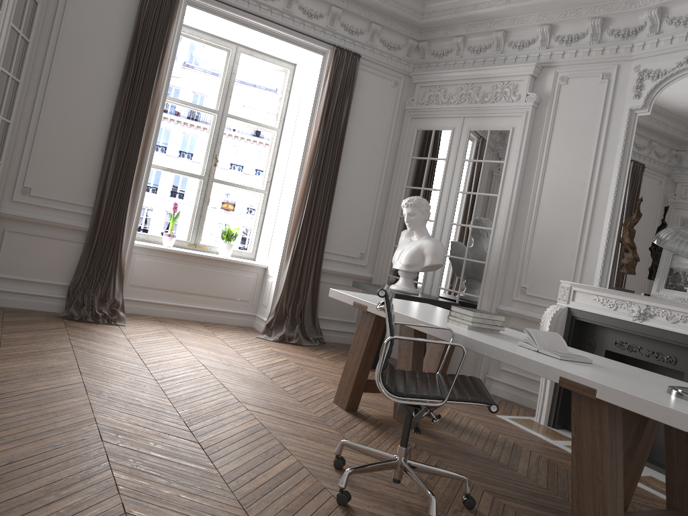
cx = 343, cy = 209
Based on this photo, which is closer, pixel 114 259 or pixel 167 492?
pixel 167 492

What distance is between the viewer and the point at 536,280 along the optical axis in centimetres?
539

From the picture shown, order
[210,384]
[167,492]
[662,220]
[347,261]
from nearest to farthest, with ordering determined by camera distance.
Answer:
[167,492]
[210,384]
[662,220]
[347,261]

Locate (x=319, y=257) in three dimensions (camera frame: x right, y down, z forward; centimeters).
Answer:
(-26, 51, 629)

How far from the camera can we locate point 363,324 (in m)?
3.95

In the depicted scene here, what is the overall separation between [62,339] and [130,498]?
8.05 feet

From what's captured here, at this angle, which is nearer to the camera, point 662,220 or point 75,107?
point 662,220

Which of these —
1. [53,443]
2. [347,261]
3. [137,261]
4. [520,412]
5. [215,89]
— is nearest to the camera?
[53,443]

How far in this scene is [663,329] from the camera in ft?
13.1

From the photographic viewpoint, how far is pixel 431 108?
6508mm

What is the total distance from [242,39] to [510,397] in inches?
177

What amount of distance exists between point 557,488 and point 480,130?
3645 millimetres

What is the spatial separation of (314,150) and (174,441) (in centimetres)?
384

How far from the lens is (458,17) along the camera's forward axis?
6233mm

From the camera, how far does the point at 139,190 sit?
5445 mm

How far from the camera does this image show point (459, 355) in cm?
574

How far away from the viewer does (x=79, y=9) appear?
17.0ft

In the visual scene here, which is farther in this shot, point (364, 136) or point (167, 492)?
point (364, 136)

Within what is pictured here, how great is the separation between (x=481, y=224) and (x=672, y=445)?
327cm

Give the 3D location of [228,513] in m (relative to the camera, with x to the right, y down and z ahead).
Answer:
(-0.44, 1.14, 2.23)

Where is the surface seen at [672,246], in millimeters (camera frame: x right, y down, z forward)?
(1389, 157, 2513)

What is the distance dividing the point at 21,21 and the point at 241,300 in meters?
3.34

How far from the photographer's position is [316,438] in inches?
129
